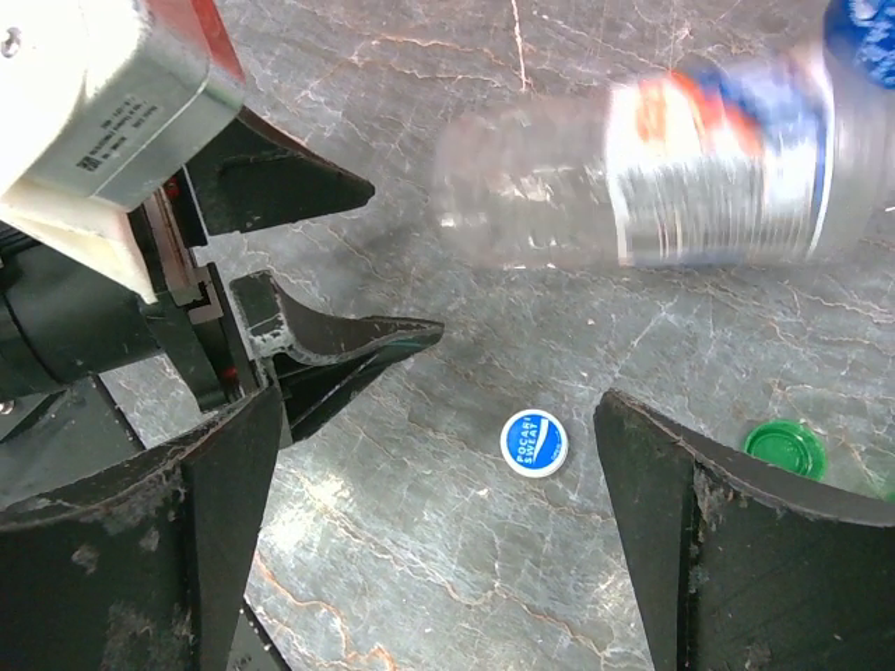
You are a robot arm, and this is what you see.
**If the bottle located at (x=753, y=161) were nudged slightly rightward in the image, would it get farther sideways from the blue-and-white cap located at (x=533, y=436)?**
yes

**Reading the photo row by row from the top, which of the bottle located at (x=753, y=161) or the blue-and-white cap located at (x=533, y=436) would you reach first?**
the bottle

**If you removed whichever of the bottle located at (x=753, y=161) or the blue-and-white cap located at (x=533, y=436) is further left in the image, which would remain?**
the bottle

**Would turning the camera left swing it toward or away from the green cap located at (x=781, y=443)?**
away from

